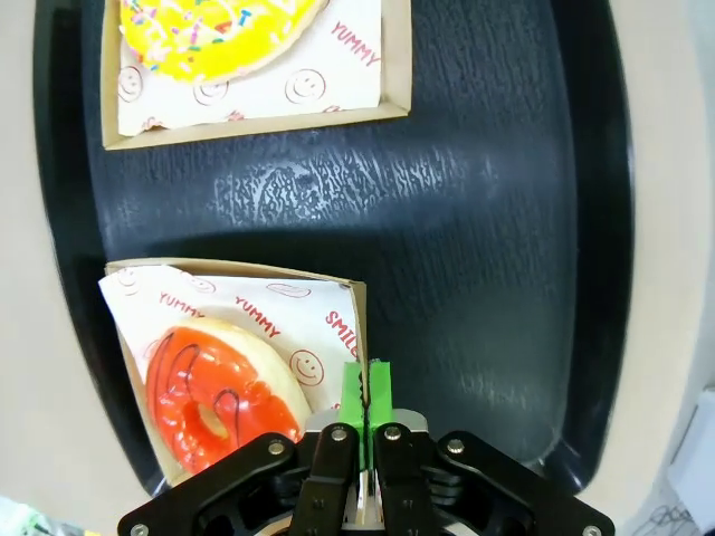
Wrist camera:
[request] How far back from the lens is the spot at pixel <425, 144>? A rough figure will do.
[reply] 17 cm
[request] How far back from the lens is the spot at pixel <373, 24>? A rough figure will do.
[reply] 15 cm
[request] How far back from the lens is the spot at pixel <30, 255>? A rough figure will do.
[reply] 20 cm
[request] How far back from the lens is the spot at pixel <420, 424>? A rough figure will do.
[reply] 11 cm
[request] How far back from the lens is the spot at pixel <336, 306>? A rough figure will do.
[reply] 14 cm
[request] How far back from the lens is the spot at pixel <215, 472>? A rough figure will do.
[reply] 8 cm
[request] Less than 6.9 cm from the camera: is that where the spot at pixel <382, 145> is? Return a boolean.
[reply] false
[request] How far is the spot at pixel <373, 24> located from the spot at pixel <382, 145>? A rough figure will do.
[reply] 6 cm
